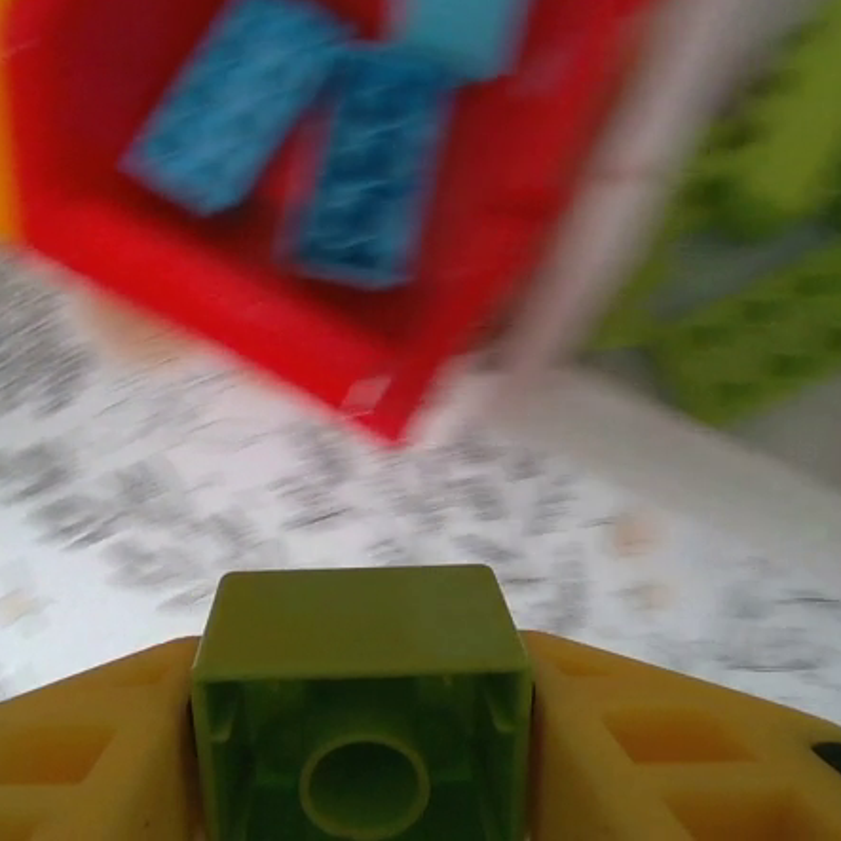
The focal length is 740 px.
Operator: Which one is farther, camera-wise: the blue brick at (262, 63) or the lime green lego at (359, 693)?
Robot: blue brick
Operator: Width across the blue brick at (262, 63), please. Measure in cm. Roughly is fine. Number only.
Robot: 3
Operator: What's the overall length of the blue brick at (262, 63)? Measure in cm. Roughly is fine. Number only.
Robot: 7
